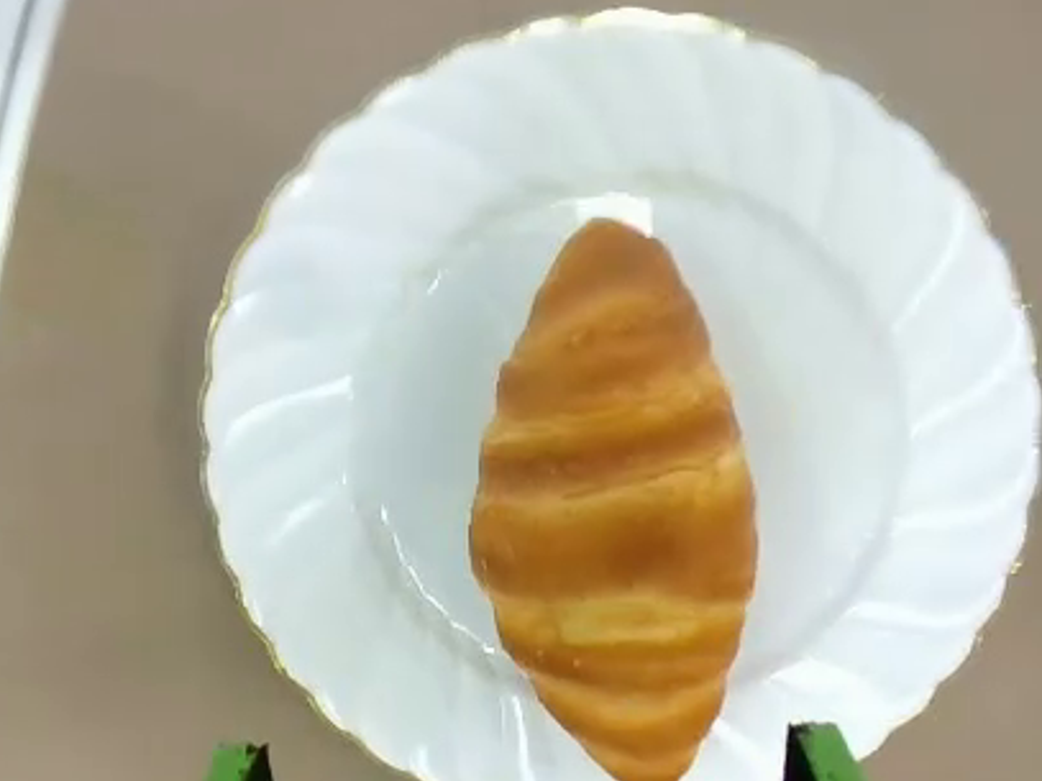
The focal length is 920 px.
Query: In this picture, how far from the camera is the white scalloped plate seen at 846,272?
(A) 11.0cm (B) 21.6cm
Result: B
Query: Is the breadth of the bread seen at 613,536 smaller than 5cm?
(A) Yes (B) No
Result: B
Query: I'd like the distance from the camera to the bread seen at 613,536.
(A) 40.5cm (B) 83.0cm (C) 19.8cm
Result: C
Query: How long is the bread seen at 613,536?
(A) 50.5cm (B) 25.1cm (C) 6.2cm (D) 12.4cm
Result: D
Query: How far is the white scalloped plate seen at 846,272 to the bread seen at 613,536?
(A) 9.3cm (B) 5.2cm
Result: A
